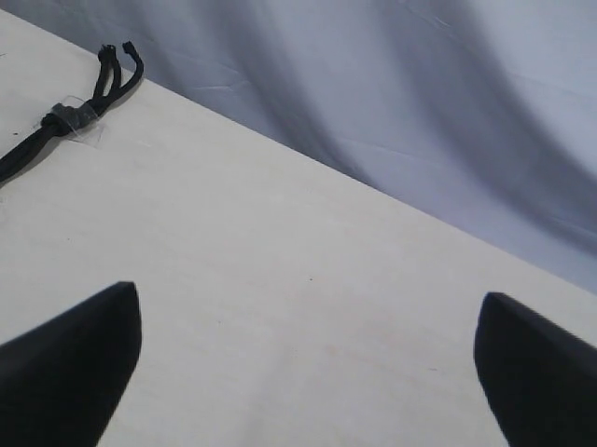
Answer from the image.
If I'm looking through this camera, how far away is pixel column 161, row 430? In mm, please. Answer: 310 mm
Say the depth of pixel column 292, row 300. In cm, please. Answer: 40.5 cm
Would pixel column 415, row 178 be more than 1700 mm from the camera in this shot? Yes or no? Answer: no
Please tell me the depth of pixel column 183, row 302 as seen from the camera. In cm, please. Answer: 37.3 cm
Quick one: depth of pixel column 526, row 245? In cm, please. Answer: 86.0 cm
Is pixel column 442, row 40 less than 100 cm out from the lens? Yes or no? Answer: yes
